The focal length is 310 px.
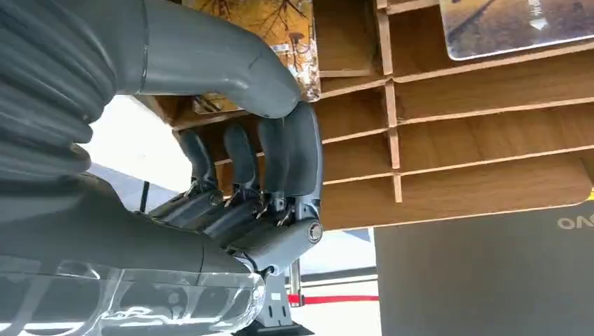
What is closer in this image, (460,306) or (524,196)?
(524,196)

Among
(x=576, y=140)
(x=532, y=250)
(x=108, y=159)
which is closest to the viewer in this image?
(x=576, y=140)

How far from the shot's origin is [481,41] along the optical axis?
0.085 meters

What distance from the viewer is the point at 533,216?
23.4cm

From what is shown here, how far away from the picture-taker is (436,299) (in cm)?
23.4

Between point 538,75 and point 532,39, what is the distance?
5.8cm

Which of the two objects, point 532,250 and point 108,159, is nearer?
point 532,250

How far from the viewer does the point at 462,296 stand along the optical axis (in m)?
0.226

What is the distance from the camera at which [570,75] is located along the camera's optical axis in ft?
0.408

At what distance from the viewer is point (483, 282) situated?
225 mm

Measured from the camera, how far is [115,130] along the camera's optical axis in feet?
0.907

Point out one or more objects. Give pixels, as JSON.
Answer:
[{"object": "card", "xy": [261, 35]}]

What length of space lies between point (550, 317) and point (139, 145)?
1.180 ft

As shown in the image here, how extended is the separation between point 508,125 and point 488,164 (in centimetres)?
2.9

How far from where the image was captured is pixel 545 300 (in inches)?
7.99

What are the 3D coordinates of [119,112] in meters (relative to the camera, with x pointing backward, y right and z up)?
(-0.254, -0.149, 0.046)

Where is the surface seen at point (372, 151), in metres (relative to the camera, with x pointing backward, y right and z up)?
(-0.164, 0.041, 0.009)

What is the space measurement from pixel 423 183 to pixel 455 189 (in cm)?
1.8
